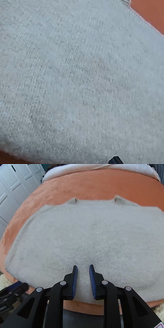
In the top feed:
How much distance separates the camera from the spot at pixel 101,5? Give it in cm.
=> 21.8 cm.
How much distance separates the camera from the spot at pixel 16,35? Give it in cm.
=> 12.2 cm.
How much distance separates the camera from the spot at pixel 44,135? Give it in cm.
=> 10.4 cm.
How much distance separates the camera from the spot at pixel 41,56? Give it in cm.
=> 12.7 cm.
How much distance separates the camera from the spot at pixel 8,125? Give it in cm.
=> 9.2 cm.
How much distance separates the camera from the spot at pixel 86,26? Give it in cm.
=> 17.4 cm.
